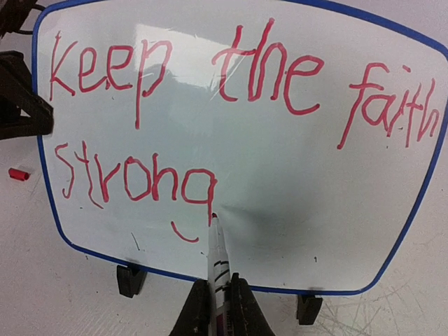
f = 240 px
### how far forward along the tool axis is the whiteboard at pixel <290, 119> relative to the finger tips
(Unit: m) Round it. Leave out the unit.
0.06

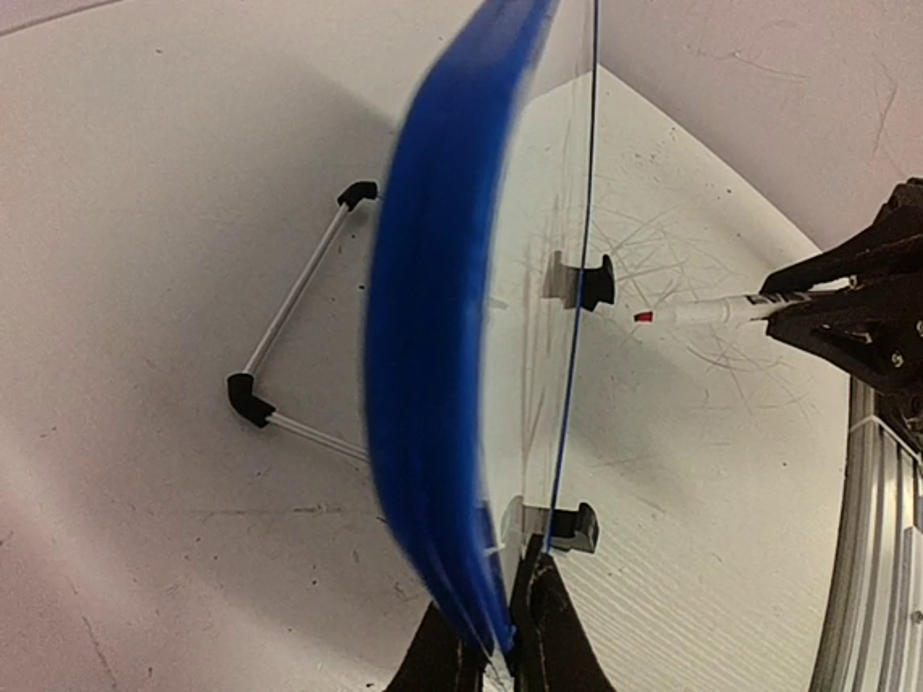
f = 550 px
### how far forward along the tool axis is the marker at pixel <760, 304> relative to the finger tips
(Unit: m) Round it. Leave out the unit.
0.11

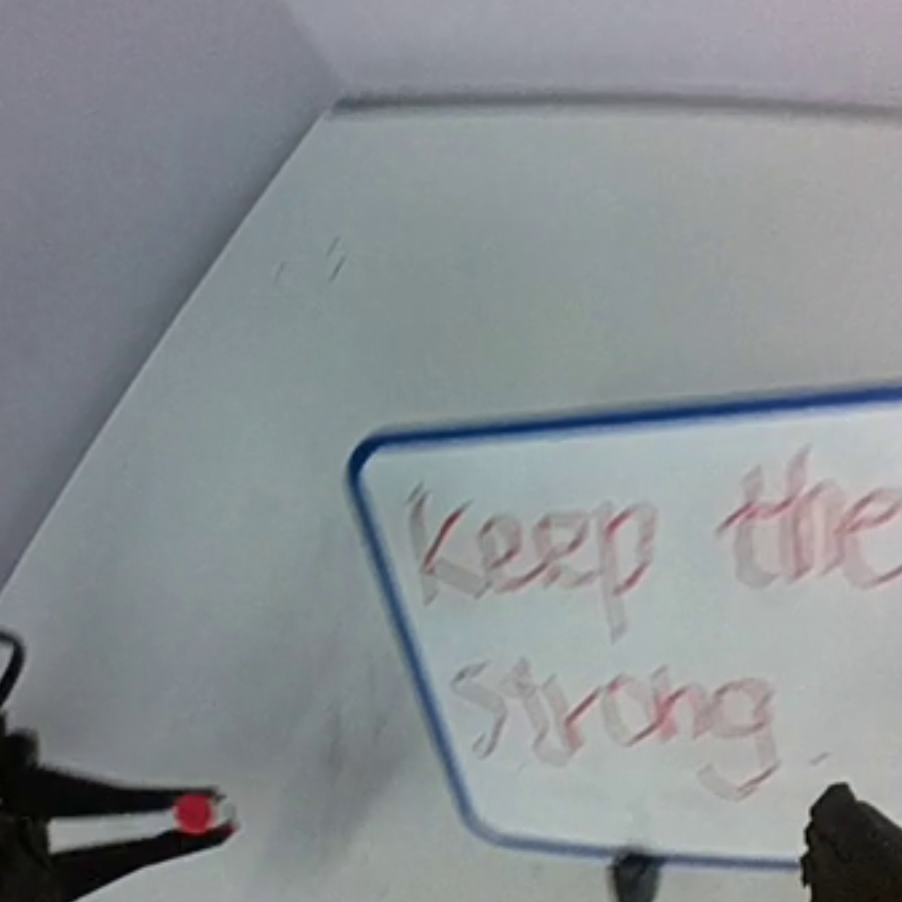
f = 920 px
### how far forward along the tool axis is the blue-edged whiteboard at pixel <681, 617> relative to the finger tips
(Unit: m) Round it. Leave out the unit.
0.19

